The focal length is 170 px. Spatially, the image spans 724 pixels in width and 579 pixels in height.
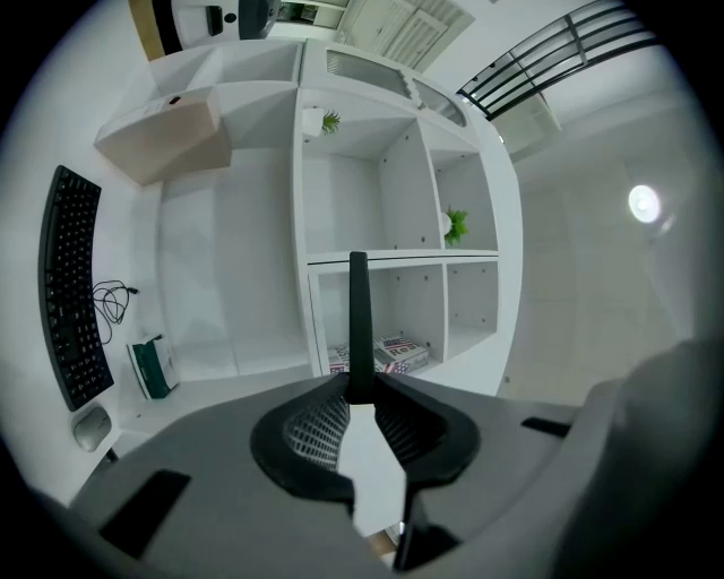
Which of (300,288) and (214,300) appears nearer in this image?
(300,288)

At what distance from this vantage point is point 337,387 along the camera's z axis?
87 millimetres

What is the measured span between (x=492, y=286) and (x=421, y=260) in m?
0.386

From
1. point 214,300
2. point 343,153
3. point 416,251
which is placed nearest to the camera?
point 416,251

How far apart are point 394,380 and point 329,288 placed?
0.447 meters

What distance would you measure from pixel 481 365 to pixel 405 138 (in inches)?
47.73

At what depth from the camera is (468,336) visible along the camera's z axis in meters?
0.528

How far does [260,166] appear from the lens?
45.5 cm

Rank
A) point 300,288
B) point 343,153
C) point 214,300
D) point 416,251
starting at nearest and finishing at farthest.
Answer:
point 300,288, point 416,251, point 214,300, point 343,153

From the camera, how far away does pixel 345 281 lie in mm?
537

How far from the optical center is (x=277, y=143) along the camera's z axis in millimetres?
386

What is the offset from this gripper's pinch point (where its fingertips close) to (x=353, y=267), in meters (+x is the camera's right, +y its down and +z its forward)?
(-0.014, -0.071, 0.028)

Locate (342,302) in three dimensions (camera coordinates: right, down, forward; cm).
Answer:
(-6.0, 4.1, 53.5)

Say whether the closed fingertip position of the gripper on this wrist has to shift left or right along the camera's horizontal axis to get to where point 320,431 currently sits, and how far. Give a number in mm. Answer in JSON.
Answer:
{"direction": "left", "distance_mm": 26}

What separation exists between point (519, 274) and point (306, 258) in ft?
5.840

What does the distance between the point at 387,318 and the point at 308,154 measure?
0.633 m

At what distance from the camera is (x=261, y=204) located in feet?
1.535

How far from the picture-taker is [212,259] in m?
0.417

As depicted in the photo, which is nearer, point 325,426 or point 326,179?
point 325,426

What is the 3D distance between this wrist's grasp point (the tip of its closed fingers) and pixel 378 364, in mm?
291

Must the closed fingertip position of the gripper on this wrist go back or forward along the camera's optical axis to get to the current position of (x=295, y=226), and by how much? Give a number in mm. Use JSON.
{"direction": "forward", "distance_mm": 146}

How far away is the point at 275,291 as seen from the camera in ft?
1.617

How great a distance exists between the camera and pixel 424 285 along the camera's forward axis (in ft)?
1.455

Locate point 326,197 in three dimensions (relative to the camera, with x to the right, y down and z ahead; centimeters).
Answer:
(-11.3, -30.0, 50.9)

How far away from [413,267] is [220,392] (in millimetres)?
639

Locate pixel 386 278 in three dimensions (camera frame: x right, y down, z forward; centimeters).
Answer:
(8.8, -3.7, 58.9)

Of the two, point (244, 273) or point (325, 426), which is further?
point (244, 273)
